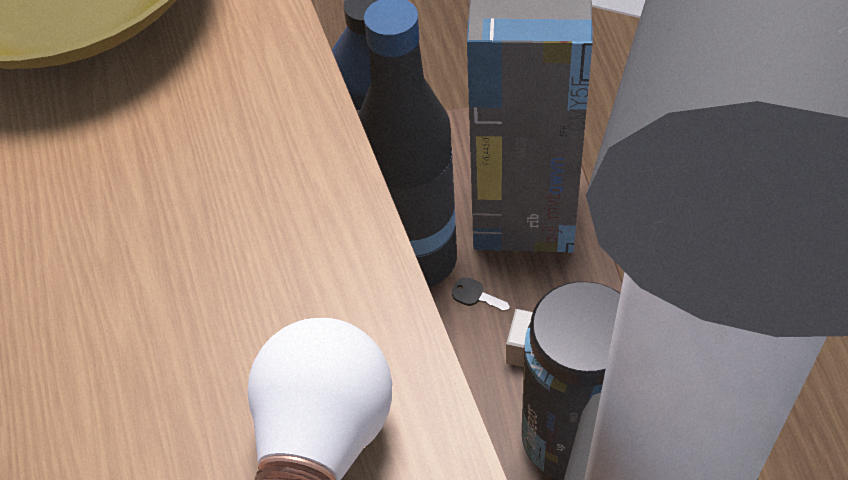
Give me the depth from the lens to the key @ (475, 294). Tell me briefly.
The camera sees the key @ (475, 294) at a depth of 794mm.
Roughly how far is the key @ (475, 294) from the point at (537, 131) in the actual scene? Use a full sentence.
Between the key @ (475, 294) and the point at (537, 131), the distance is 139mm.
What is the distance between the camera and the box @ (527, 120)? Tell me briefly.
Along the camera's viewing axis, the box @ (527, 120) is 704mm out.
